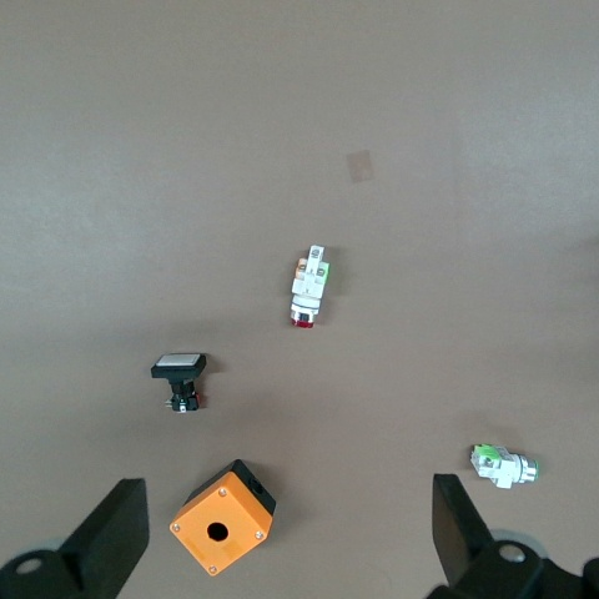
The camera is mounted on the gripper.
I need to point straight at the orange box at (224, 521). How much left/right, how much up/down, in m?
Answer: left: 0.091 m, then down: 0.183 m
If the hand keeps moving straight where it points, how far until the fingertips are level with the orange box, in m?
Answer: 0.307 m
